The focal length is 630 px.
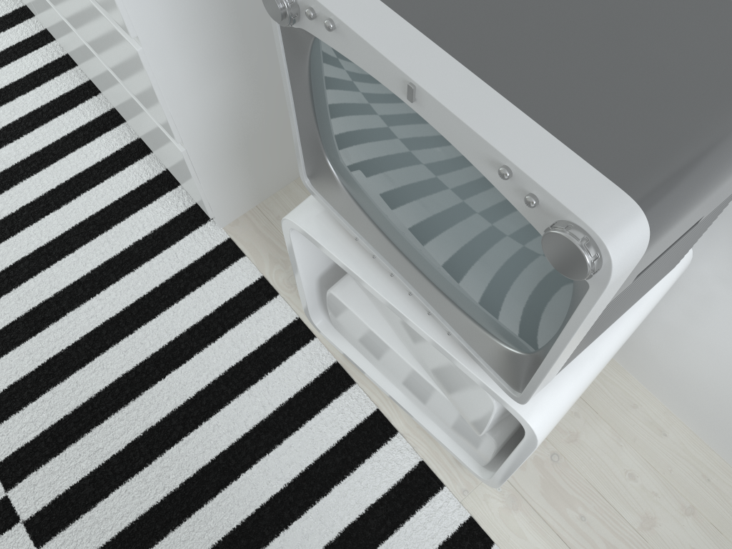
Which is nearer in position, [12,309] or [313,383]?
[313,383]

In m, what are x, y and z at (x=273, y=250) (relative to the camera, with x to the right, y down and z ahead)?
(-0.21, -0.05, 1.41)

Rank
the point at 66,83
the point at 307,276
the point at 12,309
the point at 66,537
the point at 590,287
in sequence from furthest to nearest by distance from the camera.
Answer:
the point at 66,83 > the point at 12,309 > the point at 66,537 > the point at 307,276 > the point at 590,287

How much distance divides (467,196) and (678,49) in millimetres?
199

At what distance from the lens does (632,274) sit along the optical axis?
0.50 meters

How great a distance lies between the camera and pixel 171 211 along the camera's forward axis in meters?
1.46

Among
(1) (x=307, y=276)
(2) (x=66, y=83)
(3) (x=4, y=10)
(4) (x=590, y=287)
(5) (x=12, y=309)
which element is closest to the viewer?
(4) (x=590, y=287)

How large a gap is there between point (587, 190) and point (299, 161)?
46 centimetres

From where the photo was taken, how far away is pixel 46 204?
1.48 meters

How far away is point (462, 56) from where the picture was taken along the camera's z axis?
1.64 ft

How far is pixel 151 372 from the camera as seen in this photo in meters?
1.28

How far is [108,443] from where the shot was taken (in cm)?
121

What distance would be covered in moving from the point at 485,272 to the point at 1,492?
105 cm

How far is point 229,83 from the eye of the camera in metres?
1.14

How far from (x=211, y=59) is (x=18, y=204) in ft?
2.32

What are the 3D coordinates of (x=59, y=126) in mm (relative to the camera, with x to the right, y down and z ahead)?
(-766, -369, 1586)

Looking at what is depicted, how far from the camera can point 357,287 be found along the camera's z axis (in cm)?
106

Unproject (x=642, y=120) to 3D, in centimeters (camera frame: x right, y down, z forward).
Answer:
(20, -11, 46)

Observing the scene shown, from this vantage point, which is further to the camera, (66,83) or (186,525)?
(66,83)

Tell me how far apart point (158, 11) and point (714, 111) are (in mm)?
791

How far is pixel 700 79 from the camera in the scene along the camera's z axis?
1.58ft

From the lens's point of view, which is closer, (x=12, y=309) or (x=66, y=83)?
(x=12, y=309)

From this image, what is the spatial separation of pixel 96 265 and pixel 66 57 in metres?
0.67
